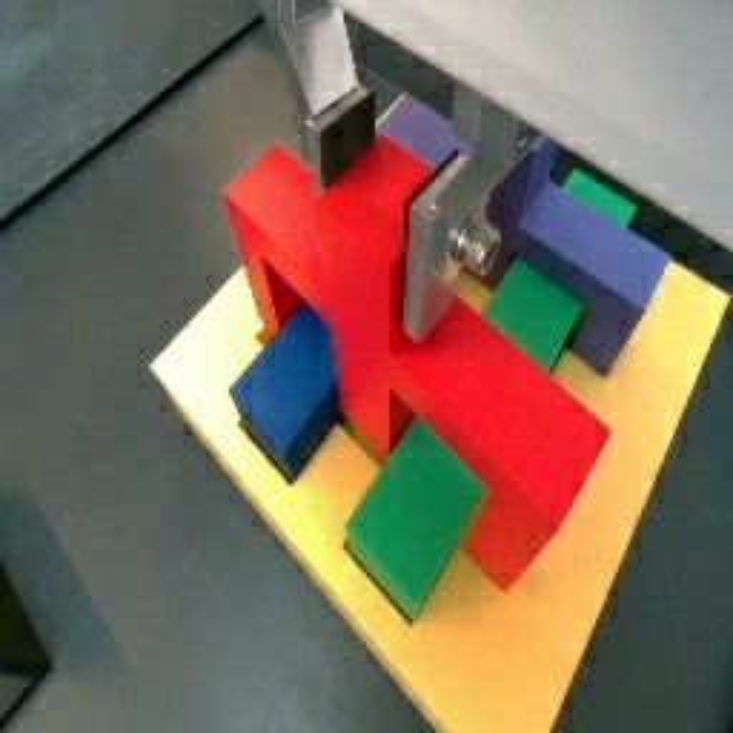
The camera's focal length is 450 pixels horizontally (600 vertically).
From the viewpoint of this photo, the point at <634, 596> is 23.9 cm away.
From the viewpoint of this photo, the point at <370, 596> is 19.4 cm away.
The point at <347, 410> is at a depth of 21.2 cm.
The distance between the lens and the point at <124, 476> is 27.9 cm.
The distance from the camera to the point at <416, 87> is 40.5 cm.
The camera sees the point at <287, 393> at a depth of 20.6 cm.
